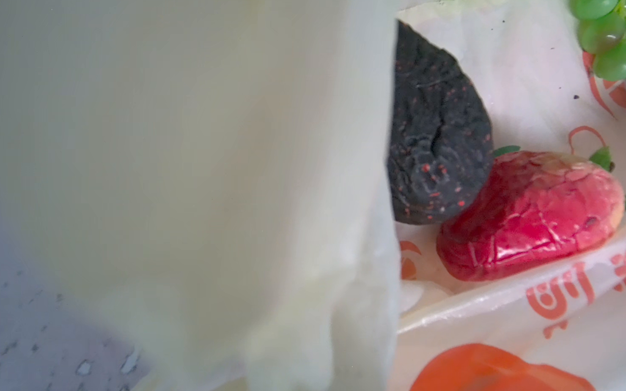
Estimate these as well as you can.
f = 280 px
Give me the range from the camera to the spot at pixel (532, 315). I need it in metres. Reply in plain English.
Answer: Estimated at 0.091 metres.
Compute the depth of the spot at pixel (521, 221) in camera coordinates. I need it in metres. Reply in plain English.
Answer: Roughly 0.094 metres.
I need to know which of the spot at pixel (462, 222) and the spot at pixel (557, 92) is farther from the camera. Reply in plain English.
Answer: The spot at pixel (557, 92) is further.
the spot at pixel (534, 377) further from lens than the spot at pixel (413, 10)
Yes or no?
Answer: No.
